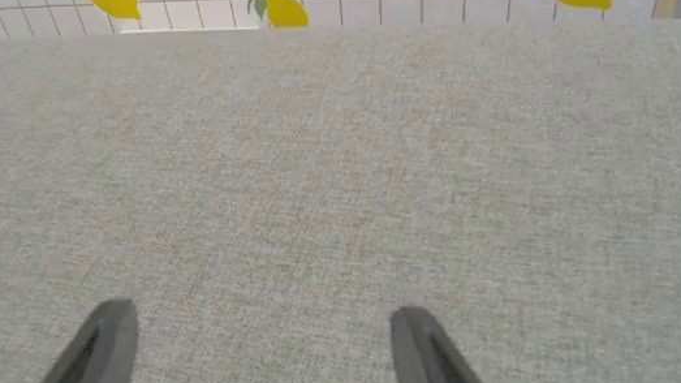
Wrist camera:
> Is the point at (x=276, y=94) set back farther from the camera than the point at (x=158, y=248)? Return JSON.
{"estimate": true}
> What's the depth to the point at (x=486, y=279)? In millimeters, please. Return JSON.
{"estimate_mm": 163}
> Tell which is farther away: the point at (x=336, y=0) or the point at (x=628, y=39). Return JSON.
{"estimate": "point at (x=336, y=0)"}
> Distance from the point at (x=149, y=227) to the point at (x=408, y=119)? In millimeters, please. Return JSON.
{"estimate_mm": 96}
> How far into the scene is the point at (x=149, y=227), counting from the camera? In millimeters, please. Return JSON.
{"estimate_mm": 191}
